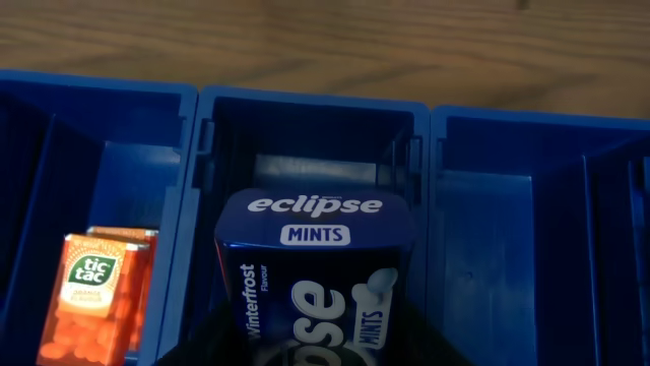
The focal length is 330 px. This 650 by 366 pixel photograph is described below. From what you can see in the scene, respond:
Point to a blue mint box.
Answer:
[316,275]

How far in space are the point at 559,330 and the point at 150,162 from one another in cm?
25.7

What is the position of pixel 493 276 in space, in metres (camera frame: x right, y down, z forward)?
(0.105, 0.056, 0.205)

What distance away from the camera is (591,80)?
235 millimetres

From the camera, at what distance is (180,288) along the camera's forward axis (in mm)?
125

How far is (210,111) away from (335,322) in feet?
0.35

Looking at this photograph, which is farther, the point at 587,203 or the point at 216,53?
the point at 216,53

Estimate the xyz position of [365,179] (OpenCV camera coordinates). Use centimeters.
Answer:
(2.7, -0.4, 21.2)

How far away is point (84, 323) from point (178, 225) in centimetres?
8.0

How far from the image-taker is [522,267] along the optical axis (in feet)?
0.67

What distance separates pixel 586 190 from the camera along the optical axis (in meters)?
0.17

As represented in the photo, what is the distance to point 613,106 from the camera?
9.11 inches

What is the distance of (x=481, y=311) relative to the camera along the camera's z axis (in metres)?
0.20

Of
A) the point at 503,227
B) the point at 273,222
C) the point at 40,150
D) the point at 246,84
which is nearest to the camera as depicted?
the point at 273,222

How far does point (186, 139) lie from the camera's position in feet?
0.45

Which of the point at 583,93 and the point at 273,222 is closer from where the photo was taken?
the point at 273,222

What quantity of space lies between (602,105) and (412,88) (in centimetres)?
13.4

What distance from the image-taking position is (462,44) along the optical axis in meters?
0.24
